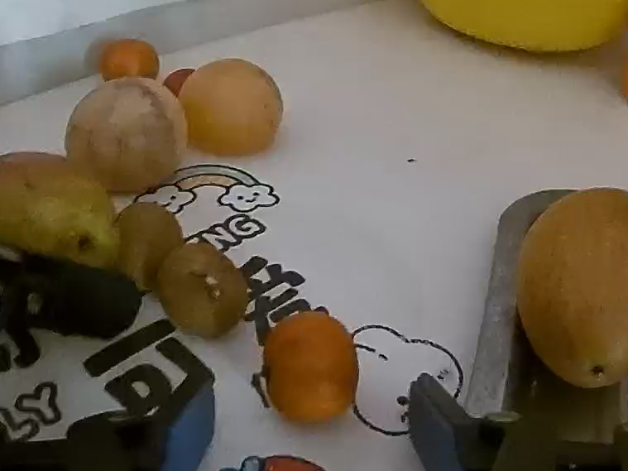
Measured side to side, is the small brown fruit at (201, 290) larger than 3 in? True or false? false
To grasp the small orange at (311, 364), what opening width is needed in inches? 1.0
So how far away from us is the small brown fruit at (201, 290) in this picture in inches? 7.1
